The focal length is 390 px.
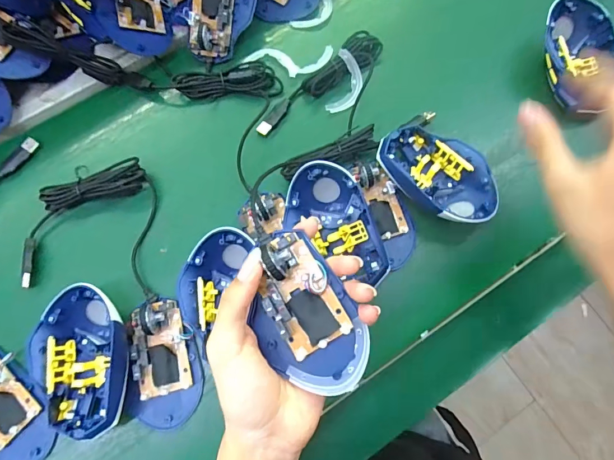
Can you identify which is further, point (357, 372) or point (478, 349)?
point (478, 349)

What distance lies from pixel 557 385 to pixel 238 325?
104.1 cm

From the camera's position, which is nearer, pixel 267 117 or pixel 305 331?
pixel 305 331

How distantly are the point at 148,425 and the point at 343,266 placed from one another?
23.4 cm

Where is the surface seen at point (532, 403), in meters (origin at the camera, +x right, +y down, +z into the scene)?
(0.589, 0.454, 0.990)

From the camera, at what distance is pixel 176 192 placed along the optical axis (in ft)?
1.307

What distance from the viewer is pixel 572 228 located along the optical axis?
247 mm

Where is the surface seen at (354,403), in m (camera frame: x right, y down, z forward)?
(0.043, 0.154, 0.345)

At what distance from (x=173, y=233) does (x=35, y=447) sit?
0.694 feet

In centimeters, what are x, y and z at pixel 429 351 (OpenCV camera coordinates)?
(11.2, 11.1, 35.1)

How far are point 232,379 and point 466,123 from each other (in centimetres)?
39.7

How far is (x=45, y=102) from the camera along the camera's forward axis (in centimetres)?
42.0

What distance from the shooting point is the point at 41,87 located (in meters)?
0.424

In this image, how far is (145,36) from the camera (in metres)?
0.413

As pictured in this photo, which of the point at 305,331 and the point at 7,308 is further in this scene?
the point at 7,308

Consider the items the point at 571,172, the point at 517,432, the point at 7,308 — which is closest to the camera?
the point at 571,172

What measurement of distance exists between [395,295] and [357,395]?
9.8 centimetres

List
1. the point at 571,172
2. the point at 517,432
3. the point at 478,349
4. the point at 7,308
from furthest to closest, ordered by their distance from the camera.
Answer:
the point at 517,432 → the point at 7,308 → the point at 478,349 → the point at 571,172

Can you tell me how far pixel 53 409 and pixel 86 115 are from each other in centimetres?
28.8

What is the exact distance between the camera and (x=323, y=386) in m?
0.262

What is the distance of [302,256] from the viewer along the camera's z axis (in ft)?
0.882

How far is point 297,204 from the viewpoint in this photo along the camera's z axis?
1.162 ft

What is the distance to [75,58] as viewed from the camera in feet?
1.315
